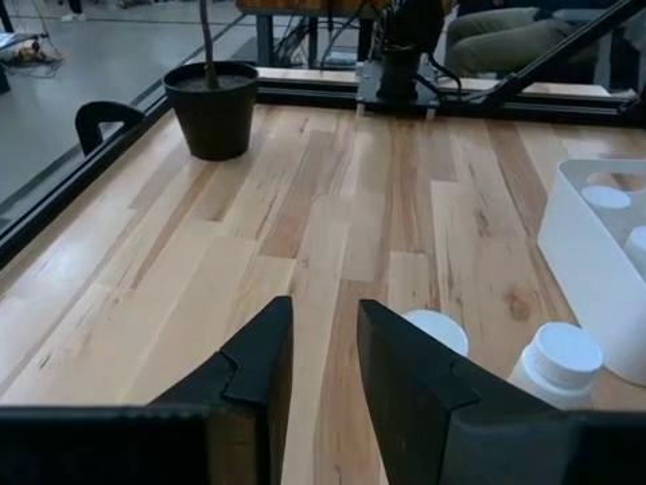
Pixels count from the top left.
- The tray at 591,263 and the spot at pixel 155,390: which is further from the camera?
- Comparing the tray at 591,263 with the spot at pixel 155,390, the object at greater depth is the tray at 591,263.
- What depth does the camera see the spot at pixel 281,225 at (millimetres)?
- From the viewpoint of this photo, the spot at pixel 281,225 is 460 mm away.
- What's the depth to the spot at pixel 189,286 (millimetres)?
- The spot at pixel 189,286 is at a depth of 384 mm.
- Of the spot at pixel 350,416 and the spot at pixel 179,385, which one is farther from the camera?
- Out of the spot at pixel 179,385 and the spot at pixel 350,416, the one further from the camera is the spot at pixel 350,416.
